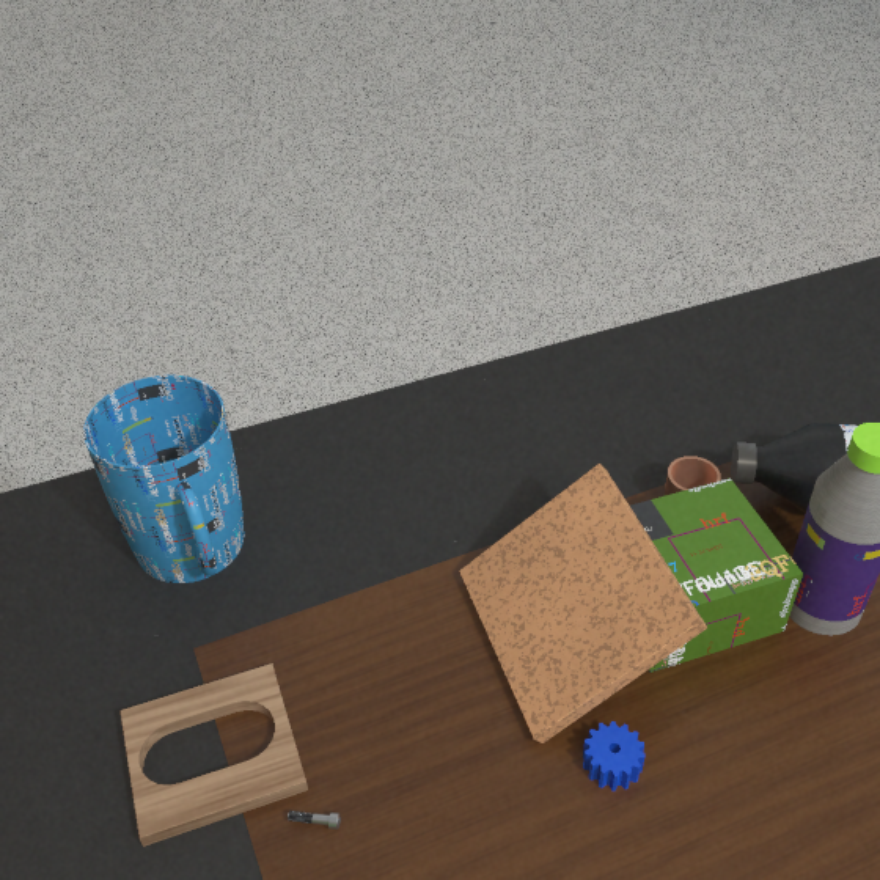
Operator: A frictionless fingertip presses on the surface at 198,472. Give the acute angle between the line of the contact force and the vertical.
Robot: approximately 90°
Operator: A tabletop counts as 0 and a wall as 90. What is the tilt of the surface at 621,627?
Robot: approximately 35°
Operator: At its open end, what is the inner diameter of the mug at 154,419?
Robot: approximately 3.5 inches
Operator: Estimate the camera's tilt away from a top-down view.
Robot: approximately 47°
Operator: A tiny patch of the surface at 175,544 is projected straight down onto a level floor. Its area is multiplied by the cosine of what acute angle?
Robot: approximately 86°
